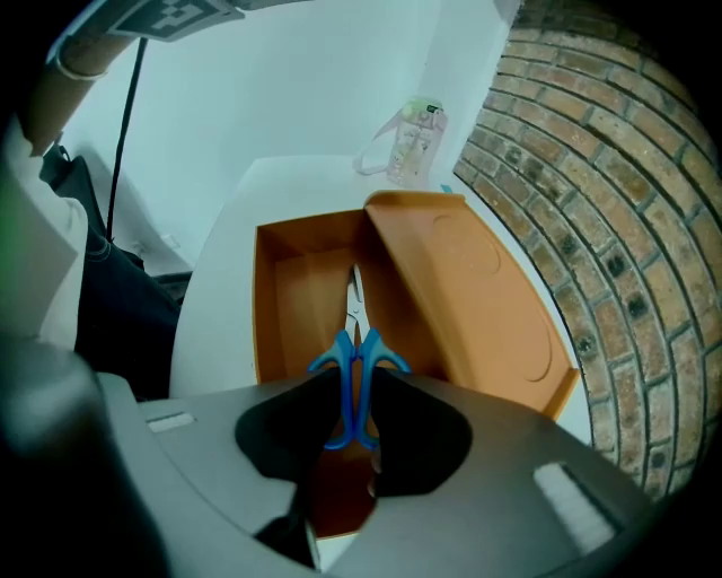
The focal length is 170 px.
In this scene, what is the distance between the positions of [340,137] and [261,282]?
0.460 meters

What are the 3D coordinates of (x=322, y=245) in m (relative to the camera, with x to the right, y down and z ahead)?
(-0.045, -0.047, 0.193)

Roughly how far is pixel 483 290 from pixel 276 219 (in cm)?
27.2

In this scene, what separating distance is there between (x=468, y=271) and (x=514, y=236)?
0.348 meters

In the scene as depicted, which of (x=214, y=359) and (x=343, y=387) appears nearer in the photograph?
(x=343, y=387)

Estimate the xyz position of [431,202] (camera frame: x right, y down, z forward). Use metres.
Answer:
(0.082, -0.096, 0.176)

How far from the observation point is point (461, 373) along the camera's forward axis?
92 millimetres

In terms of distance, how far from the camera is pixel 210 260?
6.99 inches

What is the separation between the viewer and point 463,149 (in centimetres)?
40.7

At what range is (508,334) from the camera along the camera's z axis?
0.349 feet

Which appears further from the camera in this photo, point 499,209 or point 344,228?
point 499,209

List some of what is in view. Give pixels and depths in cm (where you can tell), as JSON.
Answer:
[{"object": "silver-bladed scissors", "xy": [358, 371]}, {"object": "pale green cap", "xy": [421, 105]}, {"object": "open orange cardboard box", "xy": [280, 305], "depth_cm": 16.4}, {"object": "flat orange lid", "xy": [469, 288], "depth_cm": 12.5}, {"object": "white table", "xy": [226, 260], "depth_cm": 18.1}]

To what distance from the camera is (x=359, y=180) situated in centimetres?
32.4

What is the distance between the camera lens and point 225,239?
197 mm

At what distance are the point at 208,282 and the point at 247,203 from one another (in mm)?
160

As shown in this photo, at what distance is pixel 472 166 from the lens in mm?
395

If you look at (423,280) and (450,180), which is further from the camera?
(450,180)

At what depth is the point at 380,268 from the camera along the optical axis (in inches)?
7.93
